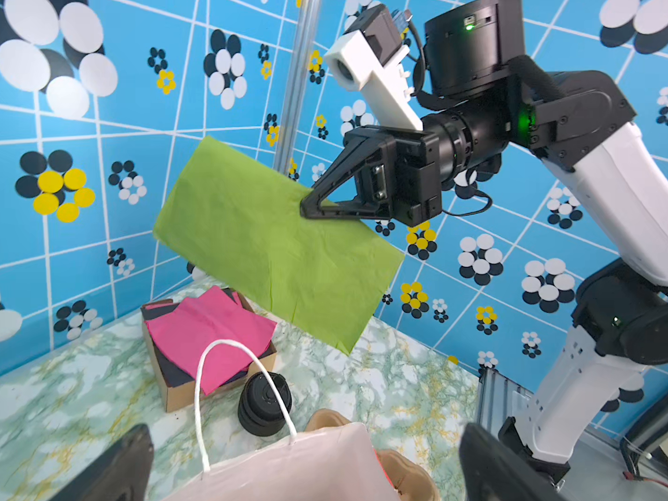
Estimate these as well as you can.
- Would a 10 centimeters advance of the TCP along its approach vector fall short of the green napkin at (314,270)?
Options: Yes | No
- Yes
- I'm teleoperating. How do I nudge the gripper in its own frame to get to the bag at (311,484)?
Options: right: 1.0 centimeters, up: 26.2 centimeters, forward: 13.6 centimeters | right: 1.0 centimeters, down: 26.2 centimeters, forward: 13.6 centimeters
- right: 1.0 centimeters, down: 26.2 centimeters, forward: 13.6 centimeters
- is the green napkin more right than the gripper fingers
Options: Yes | No
- Yes
